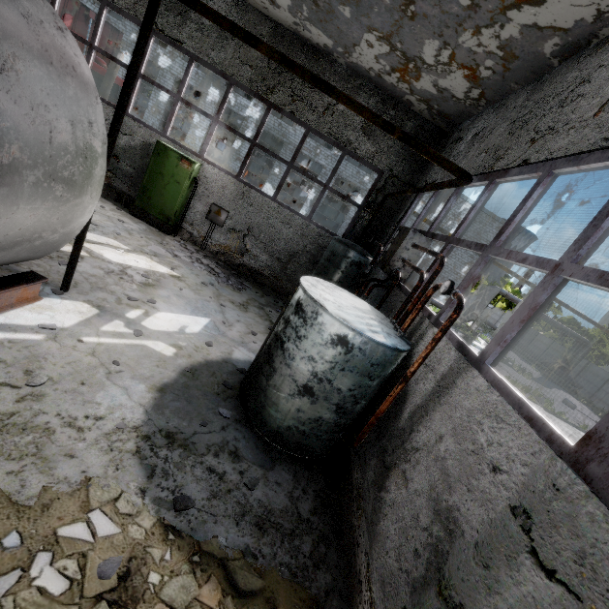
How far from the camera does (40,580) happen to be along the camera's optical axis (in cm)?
216

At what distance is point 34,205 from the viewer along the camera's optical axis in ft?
10.8

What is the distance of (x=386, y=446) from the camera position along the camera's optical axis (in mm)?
3958

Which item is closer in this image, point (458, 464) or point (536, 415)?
point (536, 415)

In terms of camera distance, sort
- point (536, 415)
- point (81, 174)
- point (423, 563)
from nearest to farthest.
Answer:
point (536, 415) < point (423, 563) < point (81, 174)

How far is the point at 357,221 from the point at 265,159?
2912 inches

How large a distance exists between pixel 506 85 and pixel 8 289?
8977 mm

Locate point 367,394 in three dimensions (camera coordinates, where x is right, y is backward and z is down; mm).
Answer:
(900, -4429, 1288)

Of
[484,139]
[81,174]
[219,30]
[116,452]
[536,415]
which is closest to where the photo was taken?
[536,415]

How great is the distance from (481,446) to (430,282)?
2626mm

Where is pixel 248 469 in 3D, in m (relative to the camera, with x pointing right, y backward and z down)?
(-0.72, -3.95, 2.10)

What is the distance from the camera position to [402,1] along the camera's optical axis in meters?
5.50

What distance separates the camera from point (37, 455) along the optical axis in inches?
114

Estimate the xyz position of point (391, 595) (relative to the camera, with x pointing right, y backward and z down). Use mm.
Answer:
(773, -2740, 2586)

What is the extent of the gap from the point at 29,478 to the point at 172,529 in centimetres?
133

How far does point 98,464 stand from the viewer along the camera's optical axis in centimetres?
309

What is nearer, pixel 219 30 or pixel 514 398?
pixel 514 398

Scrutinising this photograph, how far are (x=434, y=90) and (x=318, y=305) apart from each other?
22.9 feet

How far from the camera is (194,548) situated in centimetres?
287

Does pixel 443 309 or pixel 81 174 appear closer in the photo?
pixel 81 174

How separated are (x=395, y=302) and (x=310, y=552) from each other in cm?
430

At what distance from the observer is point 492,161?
539cm

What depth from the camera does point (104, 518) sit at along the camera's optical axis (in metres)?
2.72
